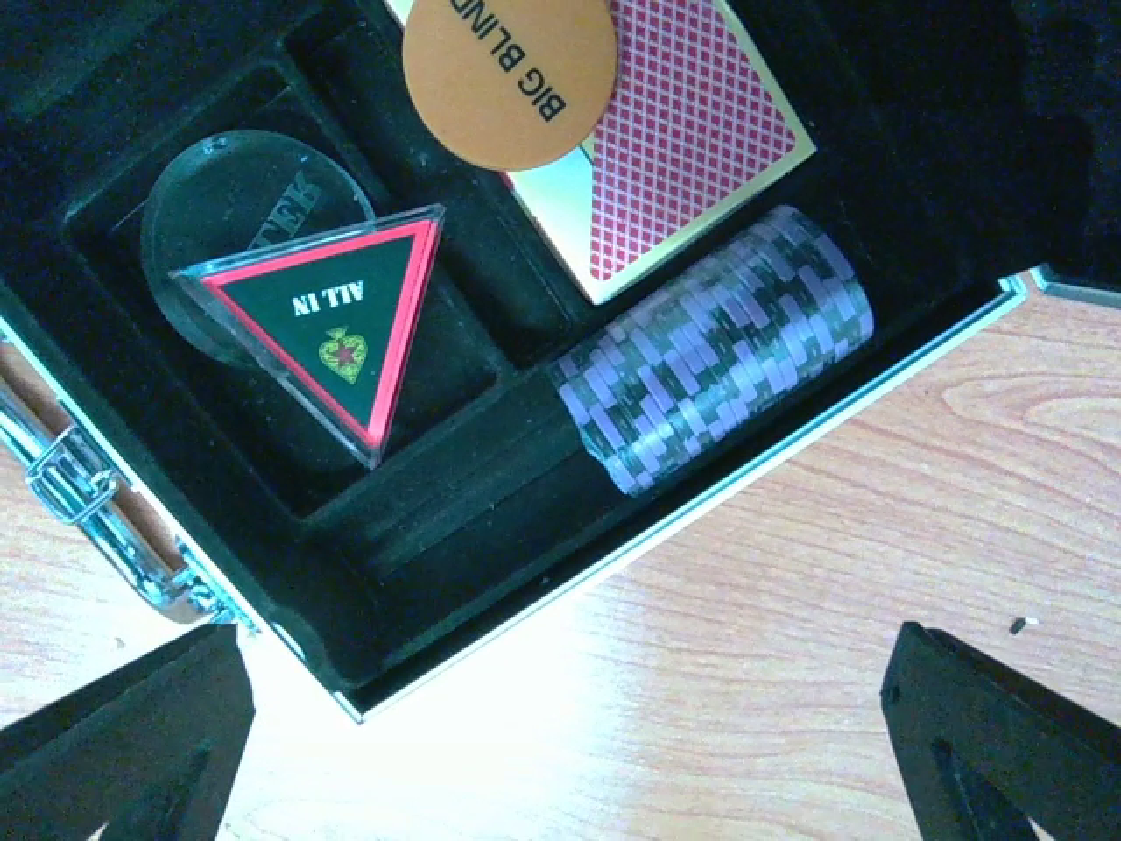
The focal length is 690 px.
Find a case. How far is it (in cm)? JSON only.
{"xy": [387, 570], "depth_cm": 20.6}
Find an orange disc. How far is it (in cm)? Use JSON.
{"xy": [512, 77], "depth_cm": 15.6}
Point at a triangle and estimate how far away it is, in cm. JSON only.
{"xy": [333, 305], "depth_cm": 17.6}
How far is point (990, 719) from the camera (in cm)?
7.2
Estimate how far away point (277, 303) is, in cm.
17.6
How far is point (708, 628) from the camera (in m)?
0.218
